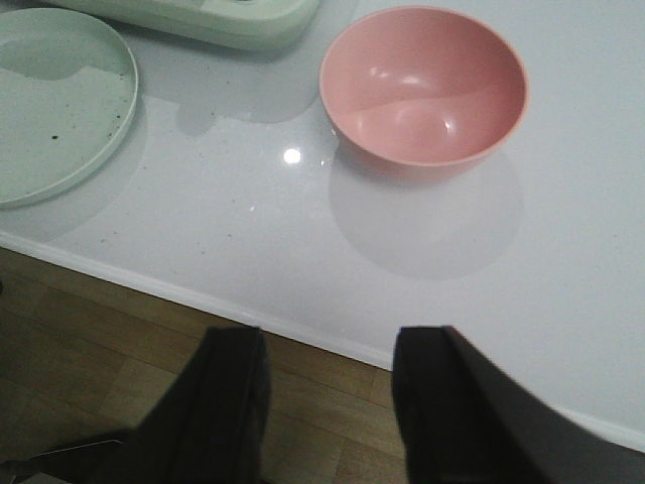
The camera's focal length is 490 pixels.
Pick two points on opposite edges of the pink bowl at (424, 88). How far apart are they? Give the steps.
Actual span ≈ 13.3 cm
Opposite edges: (320, 69), (526, 104)
Apparent span = √((526 - 320)² + (104 - 69)²) = 209 px
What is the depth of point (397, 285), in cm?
32.4
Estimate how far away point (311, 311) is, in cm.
31.8
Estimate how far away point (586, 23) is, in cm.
42.6
